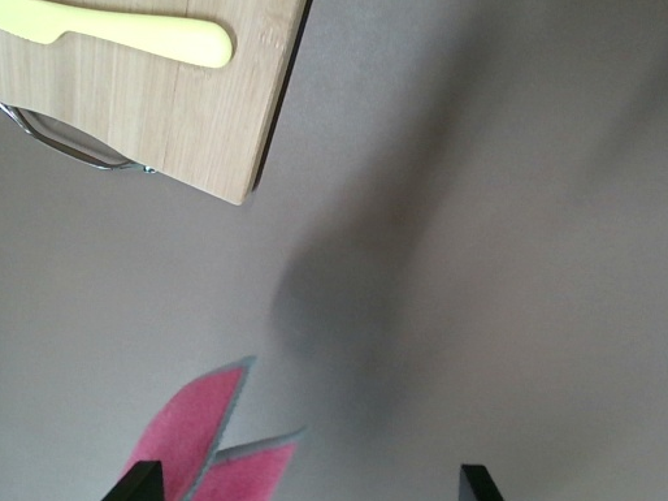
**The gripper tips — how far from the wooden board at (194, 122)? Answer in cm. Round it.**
~22 cm

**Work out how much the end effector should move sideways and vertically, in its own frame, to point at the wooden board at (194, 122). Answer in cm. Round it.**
left by 8 cm, up by 14 cm

